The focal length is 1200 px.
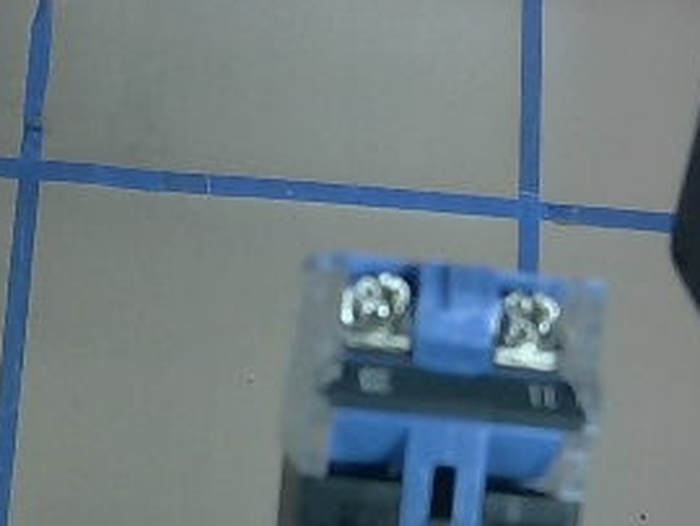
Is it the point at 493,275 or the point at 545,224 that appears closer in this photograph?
the point at 493,275

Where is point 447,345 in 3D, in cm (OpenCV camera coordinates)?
(1.0, 0.9, 12.9)

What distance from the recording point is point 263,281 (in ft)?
1.857

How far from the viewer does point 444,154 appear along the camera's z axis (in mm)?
596

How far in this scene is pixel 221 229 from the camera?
22.44 inches

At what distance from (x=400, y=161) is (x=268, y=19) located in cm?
9.6

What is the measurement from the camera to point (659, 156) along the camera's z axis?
24.10 inches

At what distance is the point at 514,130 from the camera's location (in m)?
0.605

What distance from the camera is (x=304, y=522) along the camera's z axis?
0.407 ft

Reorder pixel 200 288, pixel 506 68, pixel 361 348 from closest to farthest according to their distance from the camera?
pixel 361 348 < pixel 200 288 < pixel 506 68

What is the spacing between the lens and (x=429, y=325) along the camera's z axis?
0.129 metres

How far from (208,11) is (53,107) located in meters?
0.090

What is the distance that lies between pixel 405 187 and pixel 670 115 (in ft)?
0.458

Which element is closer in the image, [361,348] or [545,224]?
[361,348]

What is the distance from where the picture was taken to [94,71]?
58.1 cm

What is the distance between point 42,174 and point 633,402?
29.9cm

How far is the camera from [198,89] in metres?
0.587

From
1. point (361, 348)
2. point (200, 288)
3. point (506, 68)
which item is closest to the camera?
point (361, 348)

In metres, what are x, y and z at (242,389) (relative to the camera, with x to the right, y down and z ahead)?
(-0.050, 0.059, 0.551)

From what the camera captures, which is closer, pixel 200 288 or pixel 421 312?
pixel 421 312

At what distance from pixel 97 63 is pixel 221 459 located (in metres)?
0.201

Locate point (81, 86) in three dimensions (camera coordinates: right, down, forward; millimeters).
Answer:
(-129, -84, 579)

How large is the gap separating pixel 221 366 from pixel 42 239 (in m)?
0.103
